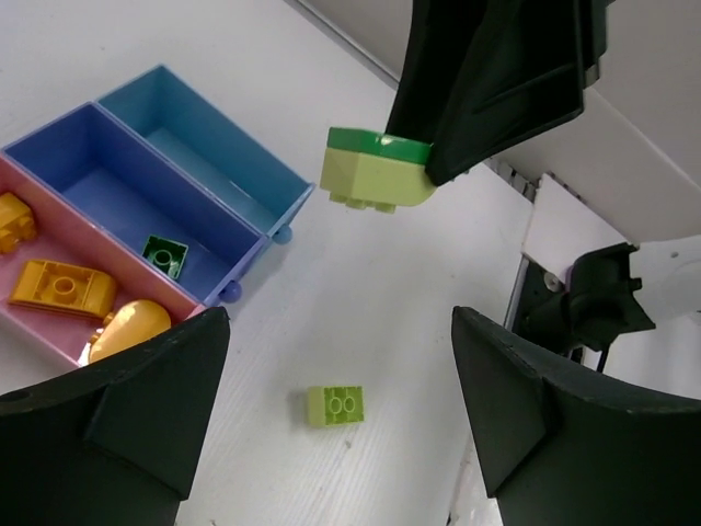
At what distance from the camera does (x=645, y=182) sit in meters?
0.64

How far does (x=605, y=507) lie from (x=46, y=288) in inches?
13.73

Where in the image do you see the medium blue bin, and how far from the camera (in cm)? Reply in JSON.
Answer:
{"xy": [99, 186], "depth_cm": 36.3}

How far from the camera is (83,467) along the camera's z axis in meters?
0.07

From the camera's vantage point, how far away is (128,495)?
0.283ft

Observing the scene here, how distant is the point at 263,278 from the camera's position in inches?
15.75

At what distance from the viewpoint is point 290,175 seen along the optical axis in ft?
1.25

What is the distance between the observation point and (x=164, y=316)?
312 millimetres

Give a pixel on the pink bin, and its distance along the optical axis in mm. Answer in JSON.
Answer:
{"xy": [82, 247], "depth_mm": 310}

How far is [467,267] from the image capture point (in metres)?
0.53

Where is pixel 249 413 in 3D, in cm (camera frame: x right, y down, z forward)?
(-8.4, 11.6, 34.5)

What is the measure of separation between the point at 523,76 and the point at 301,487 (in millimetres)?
322

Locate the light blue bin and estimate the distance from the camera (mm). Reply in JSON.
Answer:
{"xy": [186, 137], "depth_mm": 409}

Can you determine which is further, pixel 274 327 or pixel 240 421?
pixel 274 327

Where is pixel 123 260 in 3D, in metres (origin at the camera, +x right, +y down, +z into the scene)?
(-0.158, -0.006, 0.291)

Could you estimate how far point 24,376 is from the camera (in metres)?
0.29

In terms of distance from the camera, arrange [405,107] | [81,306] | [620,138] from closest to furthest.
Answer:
[405,107], [81,306], [620,138]

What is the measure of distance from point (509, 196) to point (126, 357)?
2.024 ft

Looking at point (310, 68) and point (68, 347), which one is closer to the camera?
point (68, 347)

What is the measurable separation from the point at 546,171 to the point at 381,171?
60.2 centimetres
